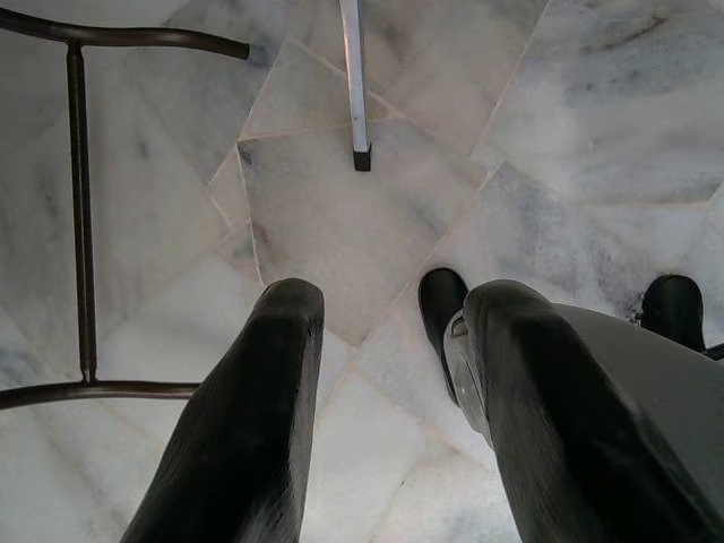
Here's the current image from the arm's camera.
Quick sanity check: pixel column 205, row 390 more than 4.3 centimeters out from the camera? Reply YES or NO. YES
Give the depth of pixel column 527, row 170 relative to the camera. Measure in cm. 62.9 centimeters
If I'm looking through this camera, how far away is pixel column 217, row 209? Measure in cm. 67.0 centimeters
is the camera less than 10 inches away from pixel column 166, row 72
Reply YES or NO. NO
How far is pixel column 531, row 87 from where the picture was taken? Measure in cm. 62.8 centimeters
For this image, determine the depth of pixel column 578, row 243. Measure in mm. 624 millimeters
